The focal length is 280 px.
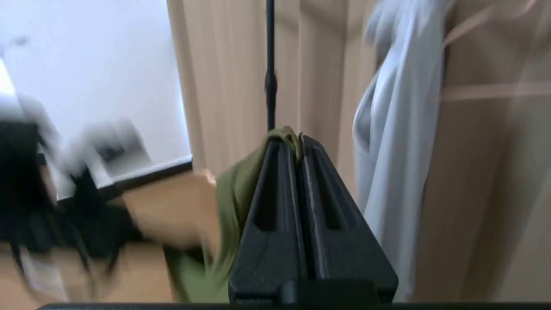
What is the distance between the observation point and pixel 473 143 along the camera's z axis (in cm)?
50.6

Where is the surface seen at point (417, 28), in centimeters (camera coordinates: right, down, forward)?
(16.2, -14.7, 31.7)

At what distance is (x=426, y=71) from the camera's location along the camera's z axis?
34.0cm

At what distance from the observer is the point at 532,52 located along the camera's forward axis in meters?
0.418

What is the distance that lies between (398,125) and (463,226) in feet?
1.295

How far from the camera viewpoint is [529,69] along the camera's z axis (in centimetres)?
43.0

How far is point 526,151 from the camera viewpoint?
18.76 inches

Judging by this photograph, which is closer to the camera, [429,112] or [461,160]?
[429,112]

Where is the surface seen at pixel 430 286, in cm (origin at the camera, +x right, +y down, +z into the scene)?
(37.4, 30.8, 66.7)

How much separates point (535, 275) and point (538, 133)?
10.59 inches

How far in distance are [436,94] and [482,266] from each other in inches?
17.73

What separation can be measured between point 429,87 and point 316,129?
48.6cm

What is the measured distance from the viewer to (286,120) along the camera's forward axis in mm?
917

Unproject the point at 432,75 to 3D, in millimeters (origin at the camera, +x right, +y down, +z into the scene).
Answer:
(200, -104, 352)

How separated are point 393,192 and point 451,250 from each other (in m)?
0.364

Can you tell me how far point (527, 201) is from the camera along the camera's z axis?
496 millimetres

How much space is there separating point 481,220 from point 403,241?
0.818ft

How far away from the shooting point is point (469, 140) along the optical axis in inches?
19.87

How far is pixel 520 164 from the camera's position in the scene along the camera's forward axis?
48.8 centimetres

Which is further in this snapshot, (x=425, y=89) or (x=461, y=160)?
(x=461, y=160)
